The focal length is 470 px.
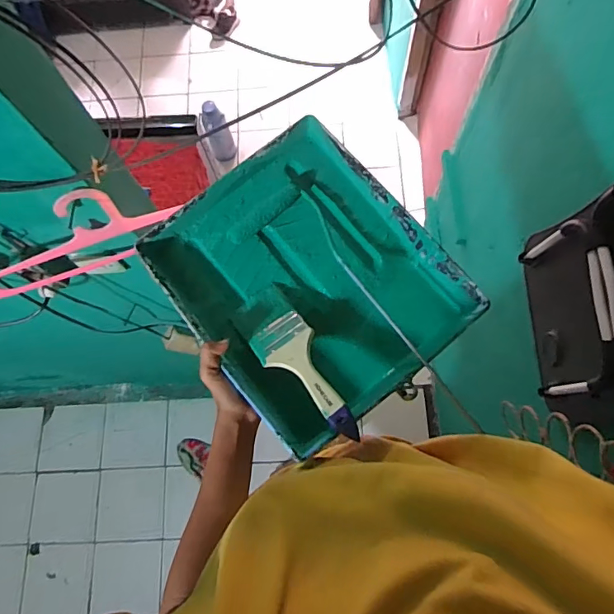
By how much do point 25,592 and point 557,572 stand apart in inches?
98.26

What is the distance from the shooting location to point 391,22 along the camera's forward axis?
88.93 inches

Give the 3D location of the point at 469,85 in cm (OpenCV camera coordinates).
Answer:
(62.6, -85.5, 180.9)

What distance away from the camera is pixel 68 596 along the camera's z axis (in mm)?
2018

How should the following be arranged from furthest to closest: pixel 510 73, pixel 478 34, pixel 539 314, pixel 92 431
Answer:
pixel 92 431 → pixel 478 34 → pixel 510 73 → pixel 539 314

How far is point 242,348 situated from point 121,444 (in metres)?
1.973

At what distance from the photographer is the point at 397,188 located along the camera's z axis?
270.4 cm

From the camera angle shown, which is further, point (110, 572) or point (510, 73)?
point (110, 572)

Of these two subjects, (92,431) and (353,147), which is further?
(353,147)

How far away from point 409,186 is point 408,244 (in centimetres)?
221.5

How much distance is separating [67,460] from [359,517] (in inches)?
93.30

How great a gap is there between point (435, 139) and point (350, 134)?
62.7 cm

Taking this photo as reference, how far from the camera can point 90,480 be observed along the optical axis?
222.0cm

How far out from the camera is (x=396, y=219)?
23.49 inches

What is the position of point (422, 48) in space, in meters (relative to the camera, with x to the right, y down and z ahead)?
(0.561, -1.251, 2.266)

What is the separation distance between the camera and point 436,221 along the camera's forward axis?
6.545ft

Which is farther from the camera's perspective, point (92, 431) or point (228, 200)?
point (92, 431)

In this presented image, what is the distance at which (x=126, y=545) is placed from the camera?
2102 mm

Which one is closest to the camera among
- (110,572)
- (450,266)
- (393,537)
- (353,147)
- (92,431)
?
(393,537)

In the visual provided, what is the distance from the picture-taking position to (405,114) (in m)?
2.708

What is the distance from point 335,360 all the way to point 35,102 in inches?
18.34

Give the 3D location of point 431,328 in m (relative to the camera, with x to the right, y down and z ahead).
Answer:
(0.154, 0.026, 0.580)

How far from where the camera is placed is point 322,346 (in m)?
0.587
